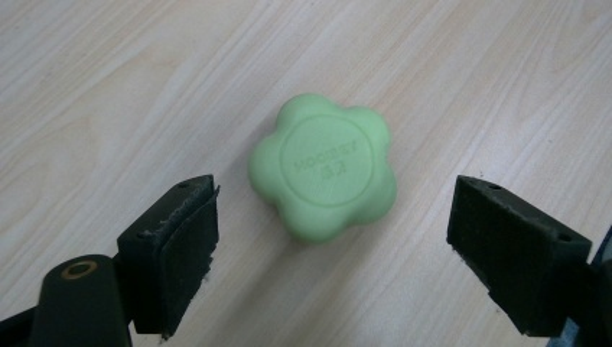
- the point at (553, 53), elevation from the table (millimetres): 0
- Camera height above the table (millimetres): 160
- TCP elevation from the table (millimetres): 48
